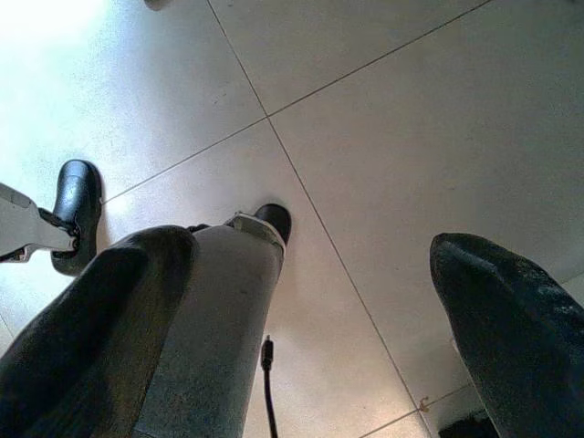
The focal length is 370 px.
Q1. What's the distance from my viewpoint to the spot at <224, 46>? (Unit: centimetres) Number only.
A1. 59.8

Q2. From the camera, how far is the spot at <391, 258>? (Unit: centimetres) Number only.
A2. 61.6

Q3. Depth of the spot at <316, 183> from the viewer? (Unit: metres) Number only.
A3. 0.610

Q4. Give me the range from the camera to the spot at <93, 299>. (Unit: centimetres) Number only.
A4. 6.3

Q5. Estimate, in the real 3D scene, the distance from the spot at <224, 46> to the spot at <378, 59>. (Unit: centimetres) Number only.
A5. 24.9

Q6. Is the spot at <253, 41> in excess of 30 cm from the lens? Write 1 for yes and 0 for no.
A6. 1

